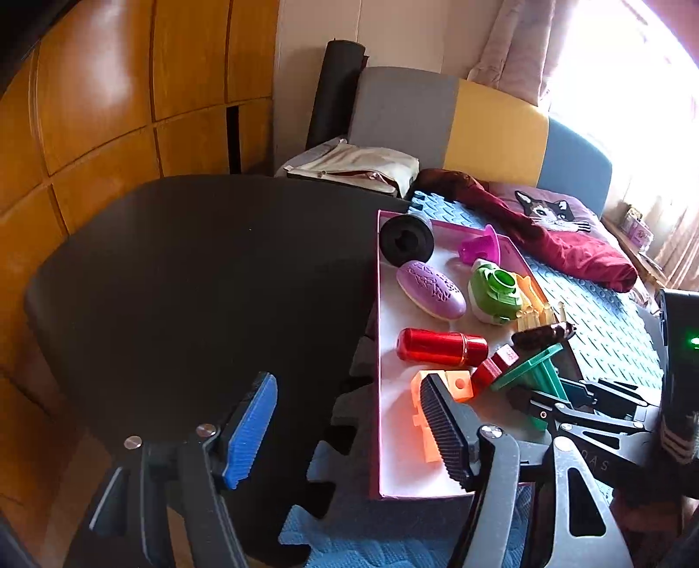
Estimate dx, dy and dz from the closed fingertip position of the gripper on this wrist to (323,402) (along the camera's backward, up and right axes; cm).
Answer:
(-5.5, -3.6, -1.7)

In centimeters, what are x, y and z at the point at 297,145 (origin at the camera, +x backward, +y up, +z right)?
(-121.4, 83.5, -26.0)

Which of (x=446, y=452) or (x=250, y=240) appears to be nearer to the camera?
(x=446, y=452)

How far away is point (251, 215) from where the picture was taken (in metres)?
0.387

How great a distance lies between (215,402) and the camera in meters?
0.178

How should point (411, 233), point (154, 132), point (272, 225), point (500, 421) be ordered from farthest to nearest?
point (154, 132)
point (272, 225)
point (411, 233)
point (500, 421)

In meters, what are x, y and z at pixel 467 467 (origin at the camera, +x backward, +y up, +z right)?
(-0.066, -0.050, 0.037)

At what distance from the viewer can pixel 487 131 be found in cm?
72.0

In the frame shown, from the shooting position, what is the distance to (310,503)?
0.429 feet

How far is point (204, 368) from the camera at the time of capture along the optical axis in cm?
19.8

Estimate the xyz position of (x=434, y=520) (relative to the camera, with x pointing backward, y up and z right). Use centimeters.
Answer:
(-11.9, -13.2, 5.3)

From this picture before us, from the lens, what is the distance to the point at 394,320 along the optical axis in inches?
8.93

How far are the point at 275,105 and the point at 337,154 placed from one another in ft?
2.553

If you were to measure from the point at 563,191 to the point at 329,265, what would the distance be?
1.032 meters

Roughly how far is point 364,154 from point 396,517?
794mm

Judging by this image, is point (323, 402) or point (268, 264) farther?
point (268, 264)

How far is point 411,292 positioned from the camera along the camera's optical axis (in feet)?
0.763

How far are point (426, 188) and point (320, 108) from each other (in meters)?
0.616

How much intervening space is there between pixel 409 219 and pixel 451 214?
203mm

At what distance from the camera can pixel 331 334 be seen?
0.760ft

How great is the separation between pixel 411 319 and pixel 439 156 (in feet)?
2.831

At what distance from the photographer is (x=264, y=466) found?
14.7cm

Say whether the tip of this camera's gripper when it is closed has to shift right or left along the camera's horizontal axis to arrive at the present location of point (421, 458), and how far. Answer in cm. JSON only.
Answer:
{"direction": "right", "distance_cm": 4.8}

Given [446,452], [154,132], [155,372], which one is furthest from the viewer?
[154,132]

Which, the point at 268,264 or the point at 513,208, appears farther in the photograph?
the point at 513,208

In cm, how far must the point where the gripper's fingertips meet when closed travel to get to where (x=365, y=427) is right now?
5.9

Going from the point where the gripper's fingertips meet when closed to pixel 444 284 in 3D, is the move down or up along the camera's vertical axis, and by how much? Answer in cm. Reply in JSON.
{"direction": "up", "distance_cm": 5.3}
